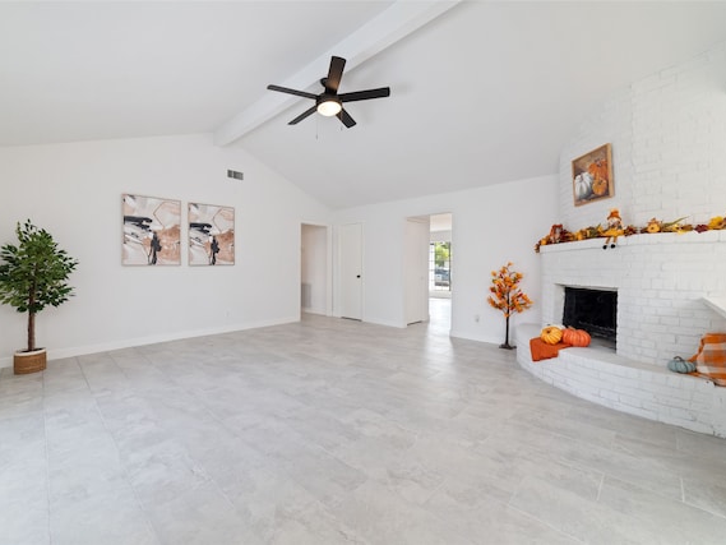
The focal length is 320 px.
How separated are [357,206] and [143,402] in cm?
539

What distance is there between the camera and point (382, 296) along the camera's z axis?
6.72 meters

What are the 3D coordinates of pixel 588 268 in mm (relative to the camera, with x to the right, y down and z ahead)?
(2324, -40, 3470)

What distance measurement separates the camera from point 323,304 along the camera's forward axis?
311 inches

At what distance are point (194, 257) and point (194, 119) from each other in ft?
7.05

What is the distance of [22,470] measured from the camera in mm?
1818

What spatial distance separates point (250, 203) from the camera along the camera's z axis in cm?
606

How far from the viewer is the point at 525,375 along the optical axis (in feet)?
12.0

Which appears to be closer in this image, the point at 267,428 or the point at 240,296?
the point at 267,428

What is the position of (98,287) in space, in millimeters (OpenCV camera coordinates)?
(-3753, 216, 4337)

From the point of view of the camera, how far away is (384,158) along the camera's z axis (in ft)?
16.9

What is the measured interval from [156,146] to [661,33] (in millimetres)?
6017

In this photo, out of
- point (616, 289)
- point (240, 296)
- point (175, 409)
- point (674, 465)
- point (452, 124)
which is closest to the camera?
point (674, 465)

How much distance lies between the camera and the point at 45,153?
12.7 ft

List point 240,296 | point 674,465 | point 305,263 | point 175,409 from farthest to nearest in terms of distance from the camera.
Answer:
point 305,263, point 240,296, point 175,409, point 674,465

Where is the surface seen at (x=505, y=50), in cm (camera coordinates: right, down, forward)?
(132, -207, 307)

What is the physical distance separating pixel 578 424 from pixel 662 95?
9.67 feet

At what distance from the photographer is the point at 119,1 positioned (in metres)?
2.08

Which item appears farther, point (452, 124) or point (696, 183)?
point (452, 124)

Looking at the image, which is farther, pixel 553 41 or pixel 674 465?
pixel 553 41

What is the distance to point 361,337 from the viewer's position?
5.45 meters

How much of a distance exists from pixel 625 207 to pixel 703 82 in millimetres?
1069

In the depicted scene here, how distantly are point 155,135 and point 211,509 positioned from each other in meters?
5.22
